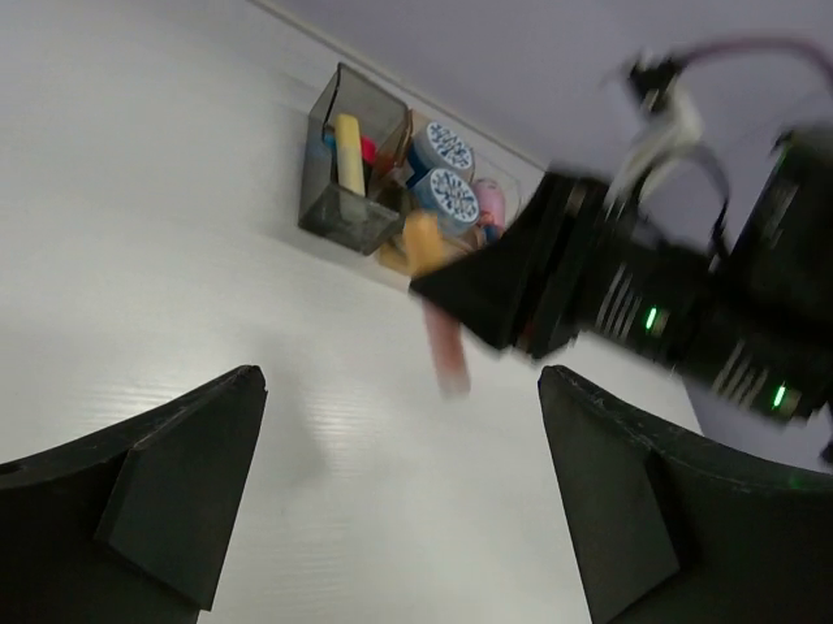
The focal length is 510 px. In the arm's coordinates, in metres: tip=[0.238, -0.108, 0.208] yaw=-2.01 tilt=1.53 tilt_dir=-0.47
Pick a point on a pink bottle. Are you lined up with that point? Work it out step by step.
Pink bottle: pixel (488, 203)
Where the gripper would land if lowered vertically: (187, 519)
Error right in the image ≈ 0.221 m
Error up in the image ≈ 0.362 m
Image right, in the arm's axes = (cos(yaw), sin(yaw)) = (cos(-2.01), sin(-2.01)) = (-0.425, -0.905)
Image up, in the arm's axes = (-sin(yaw), cos(yaw)) = (0.905, -0.425)
Move = error right × image right + error up × image up = 0.221 × (-0.425, -0.905) + 0.362 × (0.905, -0.425) = (0.234, -0.354) m
New position = tip + move = (0.238, -0.108) + (0.234, -0.354) = (0.472, -0.462) m
Distance to move = √(0.234² + (-0.354)²) = 0.424 m
Lined up (within 0.02 m)? 0.424 ≥ 0.02, so no
